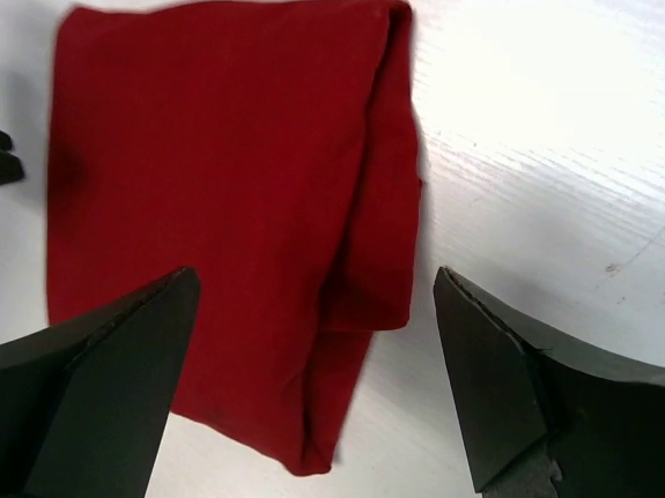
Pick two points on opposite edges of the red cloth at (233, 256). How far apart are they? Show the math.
Real span ≈ 26.1 cm
Endpoints: (233, 1), (233, 437)
Apparent span = 437 - 1 = 436 px
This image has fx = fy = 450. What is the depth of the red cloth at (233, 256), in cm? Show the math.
Depth = focal length × real span / apparent span = 450 × 26.1 / 436 = 26.9 cm
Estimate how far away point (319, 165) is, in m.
0.231
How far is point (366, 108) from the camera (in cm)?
22.6
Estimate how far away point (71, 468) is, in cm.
7.9
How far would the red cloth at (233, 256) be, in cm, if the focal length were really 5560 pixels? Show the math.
Depth = focal length × real span / apparent span = 5560 × 26.1 / 436 = 332.8 cm
